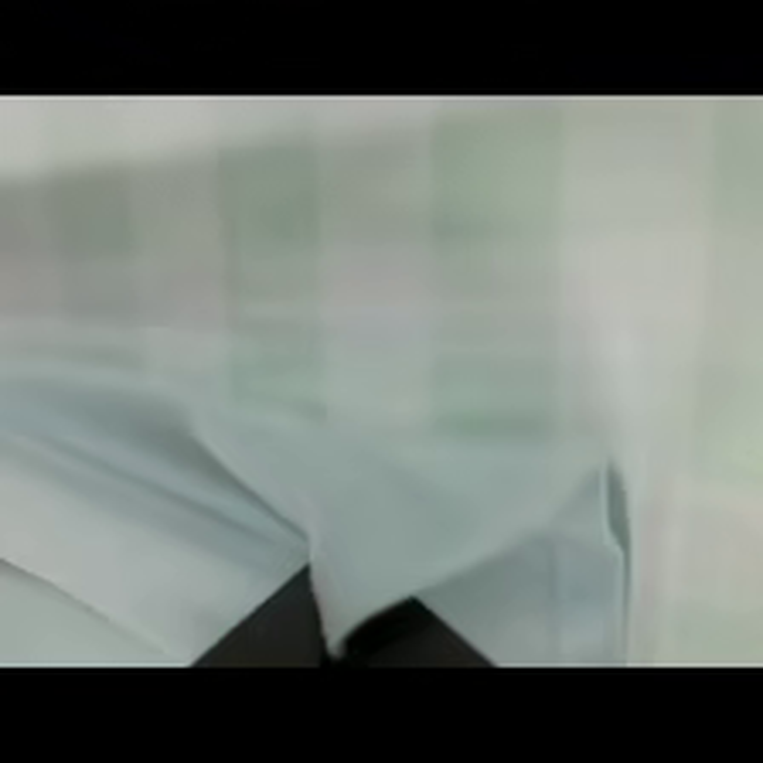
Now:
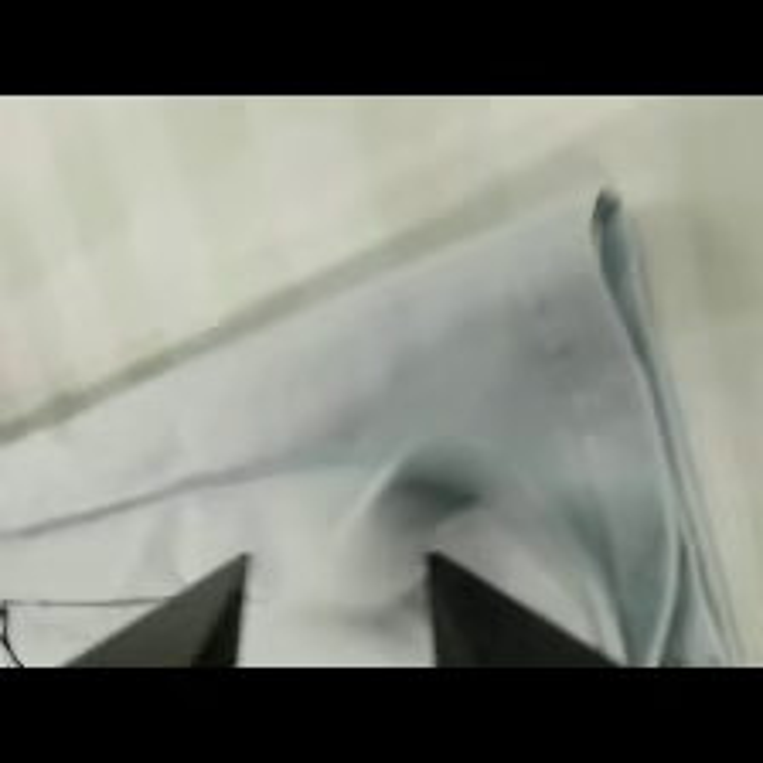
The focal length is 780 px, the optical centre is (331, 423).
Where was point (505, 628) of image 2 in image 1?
on the gripper
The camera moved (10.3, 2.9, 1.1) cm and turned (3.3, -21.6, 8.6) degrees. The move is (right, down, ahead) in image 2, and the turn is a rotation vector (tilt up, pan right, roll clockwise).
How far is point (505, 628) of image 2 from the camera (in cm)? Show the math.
In image 1: it moves with the camera, so can't triangulate
Depth by eye ≈ 14.8 cm
